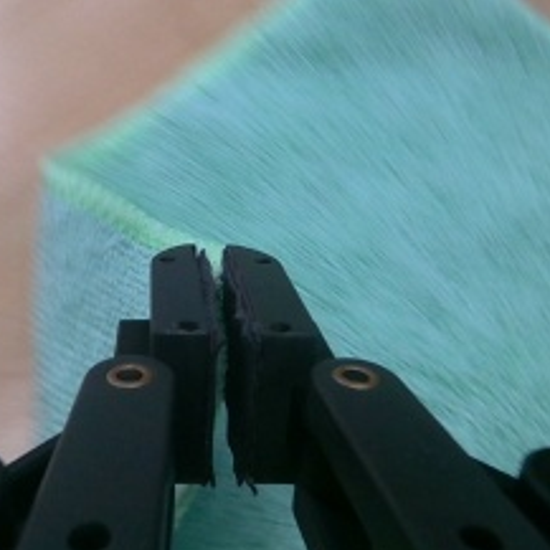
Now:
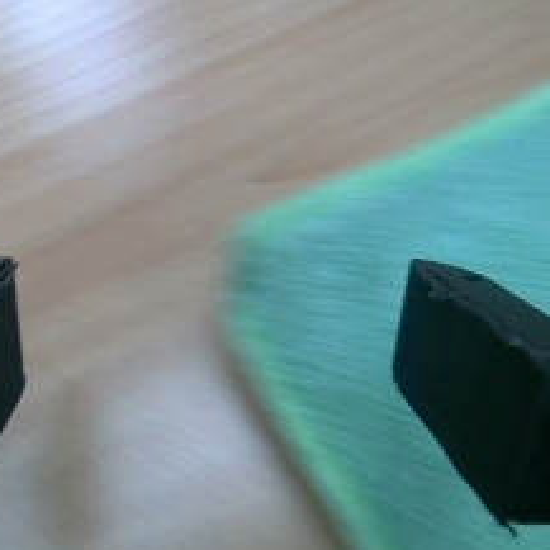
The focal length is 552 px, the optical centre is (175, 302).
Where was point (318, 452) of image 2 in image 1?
out of view
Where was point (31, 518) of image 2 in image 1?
out of view
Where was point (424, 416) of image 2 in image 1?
on the gripper
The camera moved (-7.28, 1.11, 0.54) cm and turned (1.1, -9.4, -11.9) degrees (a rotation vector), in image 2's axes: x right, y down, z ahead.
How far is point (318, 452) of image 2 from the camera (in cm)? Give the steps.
Same point in image 1: out of view, so can't triangulate
Depth by eye ≈ 11.9 cm
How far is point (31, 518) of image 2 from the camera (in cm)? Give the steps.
Same point in image 1: out of view, so can't triangulate
Depth by eye ≈ 11.5 cm
